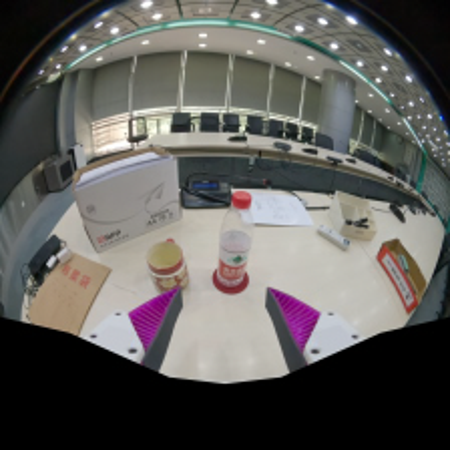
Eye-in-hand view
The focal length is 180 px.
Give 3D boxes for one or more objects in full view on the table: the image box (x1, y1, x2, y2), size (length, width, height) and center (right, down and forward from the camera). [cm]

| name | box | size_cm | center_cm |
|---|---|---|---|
| ceramic mug | [147, 239, 189, 293] | [8.4, 7.5, 9.5] | [-12.7, 10.4, 36.6] |

